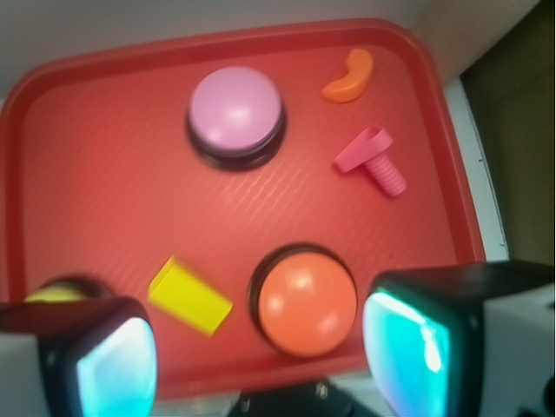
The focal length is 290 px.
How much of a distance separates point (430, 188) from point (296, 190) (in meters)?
0.126

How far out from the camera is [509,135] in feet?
0.834

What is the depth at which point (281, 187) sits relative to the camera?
25.2 centimetres

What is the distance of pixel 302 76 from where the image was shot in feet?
0.883

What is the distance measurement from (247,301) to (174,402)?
10.0 cm

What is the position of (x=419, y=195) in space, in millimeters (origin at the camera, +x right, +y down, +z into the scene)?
(142, -15, 258)

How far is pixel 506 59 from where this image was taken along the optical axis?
0.784 ft

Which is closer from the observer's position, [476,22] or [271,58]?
[476,22]

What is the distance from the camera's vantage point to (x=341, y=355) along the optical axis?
224 mm

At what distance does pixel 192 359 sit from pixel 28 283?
155 mm

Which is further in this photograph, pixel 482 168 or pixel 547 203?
pixel 482 168

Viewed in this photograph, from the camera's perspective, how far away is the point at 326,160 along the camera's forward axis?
0.845ft

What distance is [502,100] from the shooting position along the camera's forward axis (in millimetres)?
255

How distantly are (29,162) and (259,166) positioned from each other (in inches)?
8.24

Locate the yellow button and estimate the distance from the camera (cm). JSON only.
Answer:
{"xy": [55, 291], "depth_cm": 20.6}

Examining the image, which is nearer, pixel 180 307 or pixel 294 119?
pixel 180 307

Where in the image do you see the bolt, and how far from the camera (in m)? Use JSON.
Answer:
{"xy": [373, 158], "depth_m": 0.233}

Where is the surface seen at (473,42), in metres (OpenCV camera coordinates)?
(0.167, -0.136, 0.209)

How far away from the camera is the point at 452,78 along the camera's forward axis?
9.76 inches
